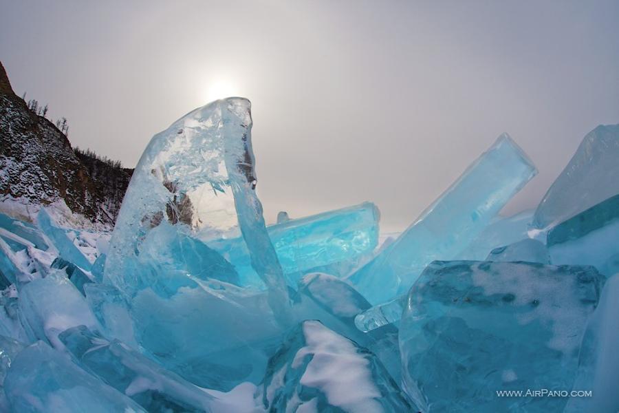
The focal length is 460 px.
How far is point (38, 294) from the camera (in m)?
1.79
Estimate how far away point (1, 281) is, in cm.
282.9
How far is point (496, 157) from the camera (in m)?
2.43
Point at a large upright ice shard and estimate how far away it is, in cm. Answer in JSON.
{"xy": [195, 201], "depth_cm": 220.0}
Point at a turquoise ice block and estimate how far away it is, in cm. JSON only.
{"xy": [448, 221], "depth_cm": 245.1}
